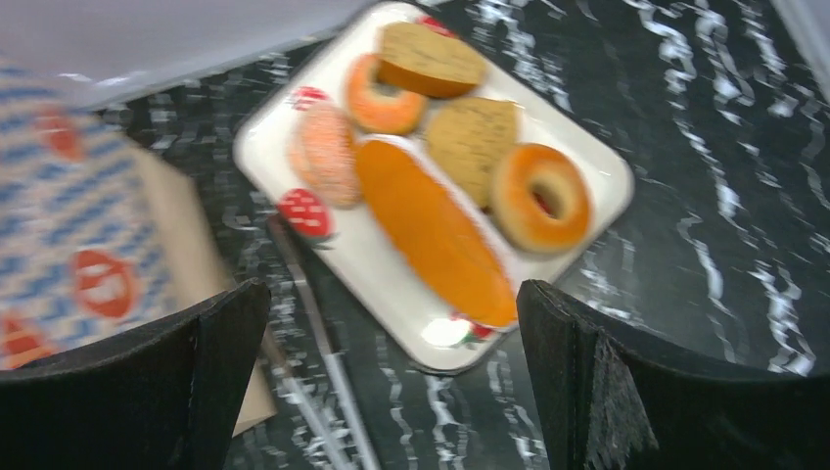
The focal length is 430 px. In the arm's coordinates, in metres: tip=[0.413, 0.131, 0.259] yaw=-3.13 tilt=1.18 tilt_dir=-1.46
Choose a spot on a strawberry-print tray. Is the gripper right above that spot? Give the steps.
Strawberry-print tray: at (444, 343)
Where the gripper would land: (460, 333)
Offset right in the picture ~ -0.015 m
Offset up in the picture ~ -0.008 m
Picture right, in the arm's axes = (cos(yaw), sin(yaw)) = (cos(-3.13), sin(-3.13)) = (-1.000, -0.012)
Picture up, in the arm's axes = (-sin(yaw), cos(yaw)) = (0.012, -1.000)
Move = offset right * picture right + offset up * picture up = -0.015 * (-1.000, -0.012) + (-0.008) * (0.012, -1.000) = (0.015, 0.008) m
Goal = tip + move = (0.413, 0.131) + (0.015, 0.008) = (0.428, 0.139) m
Distance to move = sqrt(0.015**2 + 0.008**2) = 0.017 m
Lined up (within 0.02 m)? 0.017 < 0.02, so yes
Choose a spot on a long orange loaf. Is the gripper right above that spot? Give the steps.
Long orange loaf: at (434, 232)
Where the gripper would land: (460, 333)
Offset right in the picture ~ -0.014 m
Offset up in the picture ~ 0.078 m
Picture right, in the arm's axes = (cos(yaw), sin(yaw)) = (cos(-3.13), sin(-3.13)) = (-1.000, -0.012)
Picture up, in the arm's axes = (-sin(yaw), cos(yaw)) = (0.012, -1.000)
Move = offset right * picture right + offset up * picture up = -0.014 * (-1.000, -0.012) + 0.078 * (0.012, -1.000) = (0.015, -0.078) m
Goal = tip + move = (0.413, 0.131) + (0.015, -0.078) = (0.428, 0.053) m
Distance to move = sqrt(0.015**2 + (-0.078)**2) = 0.079 m
Lined up (within 0.02 m)? 0.079 >= 0.02, so no
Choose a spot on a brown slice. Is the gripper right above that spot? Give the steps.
Brown slice: at (434, 66)
Where the gripper would land: (460, 333)
Offset right in the picture ~ -0.011 m
Offset up in the picture ~ 0.244 m
Picture right, in the arm's axes = (cos(yaw), sin(yaw)) = (cos(-3.13), sin(-3.13)) = (-1.000, -0.012)
Picture up, in the arm's axes = (-sin(yaw), cos(yaw)) = (0.012, -1.000)
Move = offset right * picture right + offset up * picture up = -0.011 * (-1.000, -0.012) + 0.244 * (0.012, -1.000) = (0.014, -0.244) m
Goal = tip + move = (0.413, 0.131) + (0.014, -0.244) = (0.427, -0.113) m
Distance to move = sqrt(0.014**2 + (-0.244)**2) = 0.244 m
Lined up (within 0.02 m)? 0.244 >= 0.02, so no
